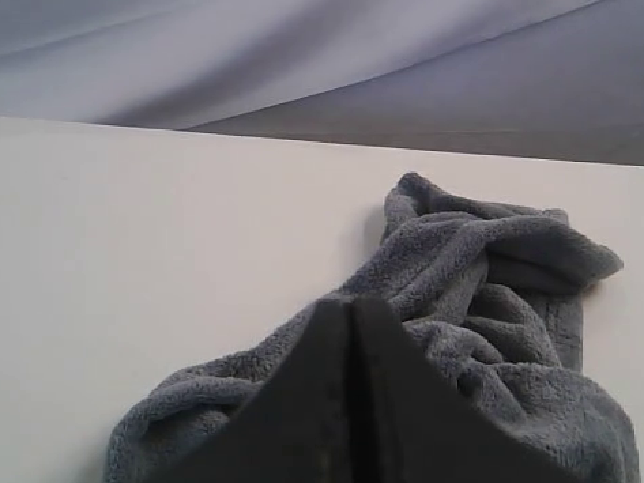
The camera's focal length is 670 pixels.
Q1. How far is the surface at column 562, row 441 located from the surface at column 89, row 60?
A1. 99.8 centimeters.

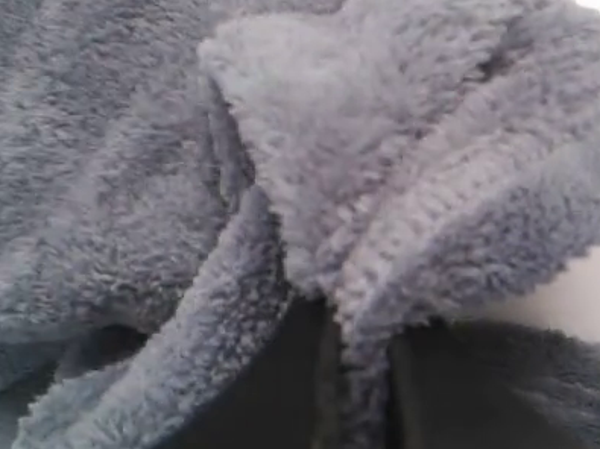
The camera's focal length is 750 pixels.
Q2. How far is the surface at column 571, row 278 located from the surface at column 400, row 246?
A2. 13.5 centimeters.

